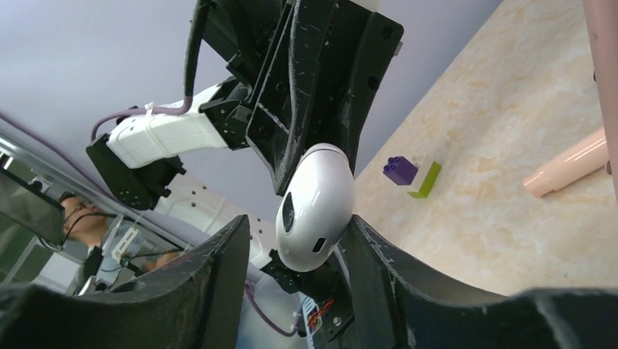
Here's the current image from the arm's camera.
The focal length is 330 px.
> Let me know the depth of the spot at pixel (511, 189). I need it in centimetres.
~42.4 centimetres.
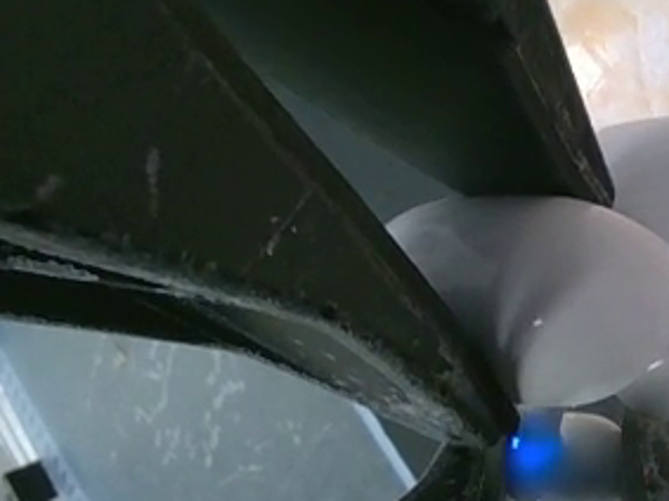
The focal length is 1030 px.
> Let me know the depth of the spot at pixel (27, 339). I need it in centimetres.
~69.4 centimetres.
